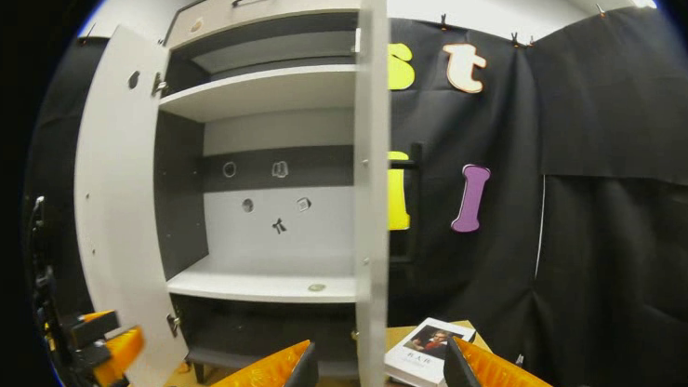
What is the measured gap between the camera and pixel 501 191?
1.01 m

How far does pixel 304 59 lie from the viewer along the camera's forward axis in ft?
2.25

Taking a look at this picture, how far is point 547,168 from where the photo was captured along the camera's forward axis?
0.95m

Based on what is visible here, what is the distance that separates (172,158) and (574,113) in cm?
134.7

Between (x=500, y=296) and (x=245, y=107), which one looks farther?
(x=500, y=296)

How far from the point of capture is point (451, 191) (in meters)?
1.02

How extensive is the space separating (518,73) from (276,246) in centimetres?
131.4

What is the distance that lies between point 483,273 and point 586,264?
45.7 cm

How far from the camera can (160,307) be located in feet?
1.61

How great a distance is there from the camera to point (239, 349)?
22.05 inches

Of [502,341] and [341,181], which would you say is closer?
[341,181]

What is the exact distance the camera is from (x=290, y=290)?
515mm

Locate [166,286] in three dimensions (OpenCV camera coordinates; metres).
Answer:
(-0.441, 0.219, 0.539)

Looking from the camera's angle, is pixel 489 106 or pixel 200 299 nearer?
pixel 200 299

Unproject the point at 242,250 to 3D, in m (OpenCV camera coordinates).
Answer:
(-0.300, 0.174, 0.767)

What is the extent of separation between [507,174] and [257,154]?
928 millimetres

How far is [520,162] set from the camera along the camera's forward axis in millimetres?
994

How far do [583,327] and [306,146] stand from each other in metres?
1.21

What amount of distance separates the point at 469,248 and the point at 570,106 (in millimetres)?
831

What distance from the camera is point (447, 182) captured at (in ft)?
3.35

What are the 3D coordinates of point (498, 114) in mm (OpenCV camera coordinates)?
(612, -408, 989)
